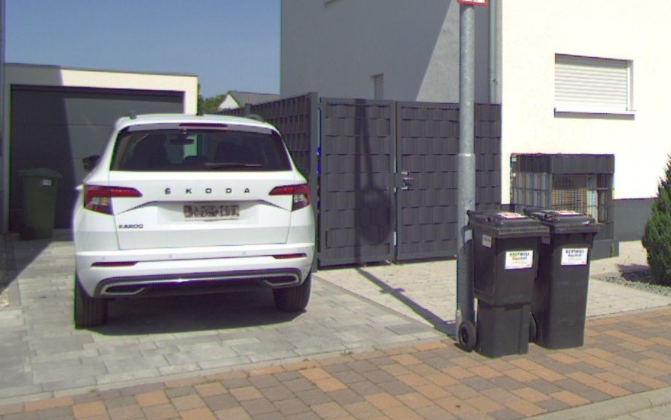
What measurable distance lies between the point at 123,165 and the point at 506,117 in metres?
5.28

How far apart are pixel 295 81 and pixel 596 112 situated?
7829 millimetres

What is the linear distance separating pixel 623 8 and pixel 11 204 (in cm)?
955

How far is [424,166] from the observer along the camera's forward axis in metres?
9.03

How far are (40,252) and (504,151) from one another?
226 inches

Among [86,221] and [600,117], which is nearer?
[86,221]

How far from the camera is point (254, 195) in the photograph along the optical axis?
19.0ft

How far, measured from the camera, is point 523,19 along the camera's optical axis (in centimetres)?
931

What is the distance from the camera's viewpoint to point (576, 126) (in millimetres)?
9800

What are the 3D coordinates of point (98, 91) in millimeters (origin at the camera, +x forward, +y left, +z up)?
(13094, 3823, 1904)

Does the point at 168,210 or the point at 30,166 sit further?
the point at 30,166

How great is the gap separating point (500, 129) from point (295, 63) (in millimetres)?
7662

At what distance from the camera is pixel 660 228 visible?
7407 mm

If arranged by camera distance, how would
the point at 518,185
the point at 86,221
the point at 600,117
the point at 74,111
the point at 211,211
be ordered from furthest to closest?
the point at 74,111
the point at 600,117
the point at 518,185
the point at 211,211
the point at 86,221

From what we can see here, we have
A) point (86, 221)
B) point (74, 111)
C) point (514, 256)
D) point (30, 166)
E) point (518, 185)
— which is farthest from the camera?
point (74, 111)

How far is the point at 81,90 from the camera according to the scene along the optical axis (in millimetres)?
12982

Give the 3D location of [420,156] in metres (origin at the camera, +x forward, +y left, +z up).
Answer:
(9.06, -1.03, 0.61)

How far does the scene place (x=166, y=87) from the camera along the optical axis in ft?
43.9

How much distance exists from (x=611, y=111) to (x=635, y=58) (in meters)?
0.92

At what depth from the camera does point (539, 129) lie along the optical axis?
957 centimetres

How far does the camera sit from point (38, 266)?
8701mm

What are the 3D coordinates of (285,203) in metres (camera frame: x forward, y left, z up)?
(5.82, 0.36, 0.05)

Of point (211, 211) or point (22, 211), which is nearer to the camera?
point (211, 211)
